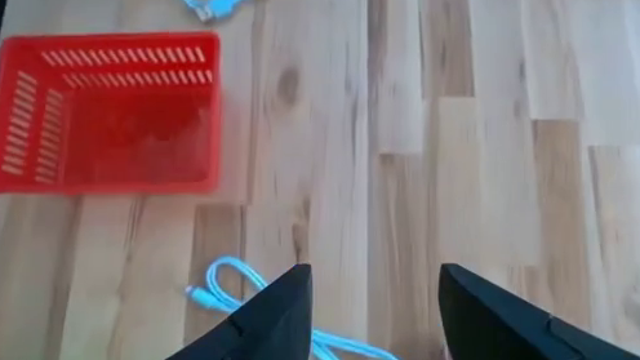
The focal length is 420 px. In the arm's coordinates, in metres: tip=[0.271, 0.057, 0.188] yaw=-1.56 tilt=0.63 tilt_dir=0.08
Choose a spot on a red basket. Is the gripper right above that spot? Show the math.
Red basket: pixel (103, 128)
Where the gripper would land: (369, 310)
Gap right in the picture ≈ -0.212 m
Gap up in the picture ≈ 0.139 m
Picture right, in the arm's axes = (cos(yaw), sin(yaw)) = (cos(-1.56), sin(-1.56)) = (0.011, -1.000)
Picture up, in the arm's axes = (-sin(yaw), cos(yaw)) = (1.000, 0.011)
Move = gap right × picture right + gap up × picture up = -0.212 × (0.011, -1.000) + 0.139 × (1.000, 0.011) = (0.137, 0.214) m
New position = tip + move = (0.271, 0.057) + (0.137, 0.214) = (0.408, 0.271) m
Distance to move = √(0.137² + 0.214²) = 0.254 m
Lined up (within 0.02 m)? 0.254 ≥ 0.02, so no
